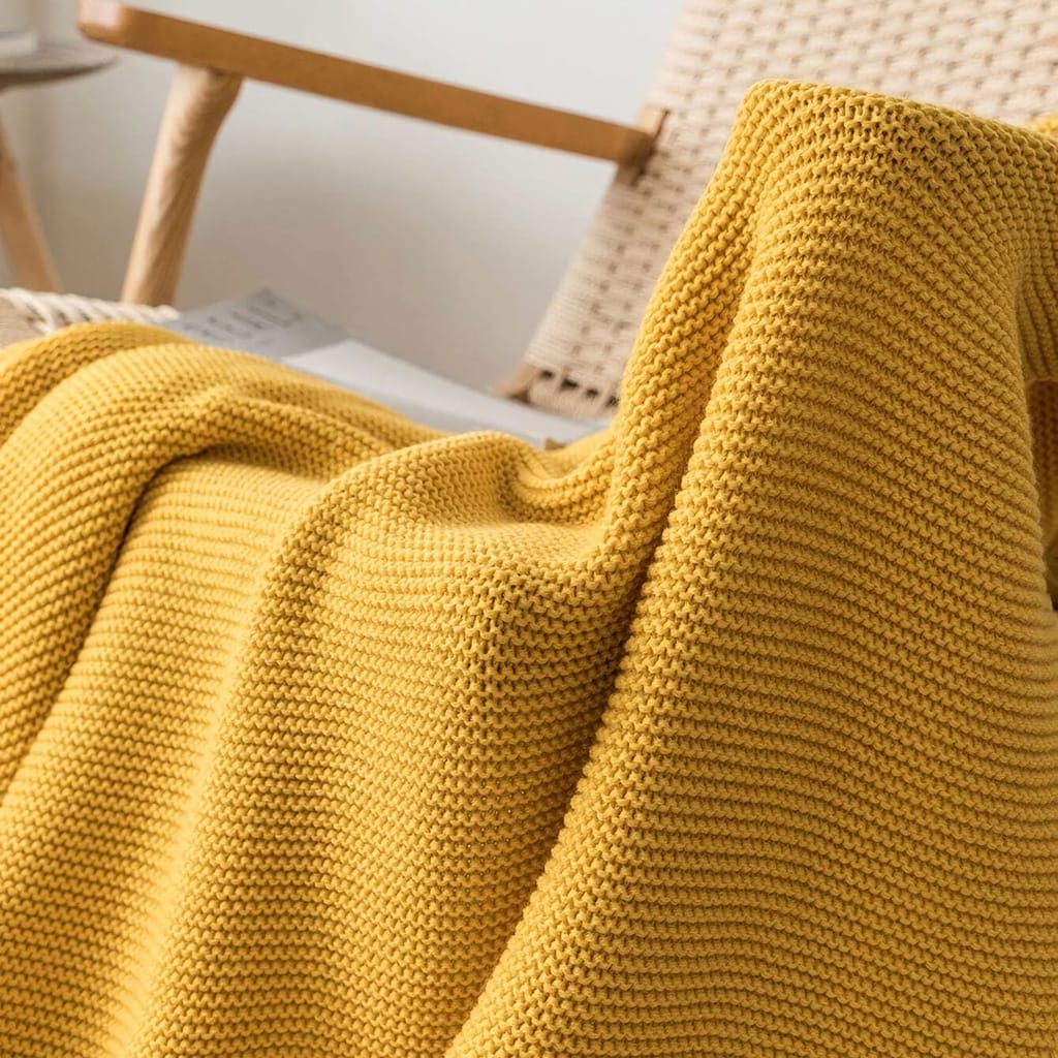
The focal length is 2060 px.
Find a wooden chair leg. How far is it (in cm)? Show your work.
Position in the image: (177, 180)
Edges: (141, 303), (209, 70)
Span in pixels = √((209 − 141)² + (303 − 70)²) = 243 px
True span ≈ 19.3 cm
Distance from the camera = focal length × true span ÷ span in pixels = 2060 × 19.3 ÷ 243 = 163.6 cm
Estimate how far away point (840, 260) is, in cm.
105.4
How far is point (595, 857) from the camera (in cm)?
104.6
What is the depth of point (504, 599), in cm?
106.8
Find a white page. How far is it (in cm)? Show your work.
Position in the image: (368, 369)
Edges: (184, 312), (584, 436)
Span in pixels = √((584 − 184)² + (436 − 312)²) = 419 px
True span ≈ 34.2 cm
Distance from the camera = focal length × true span ÷ span in pixels = 2060 × 34.2 ÷ 419 = 168.1 cm
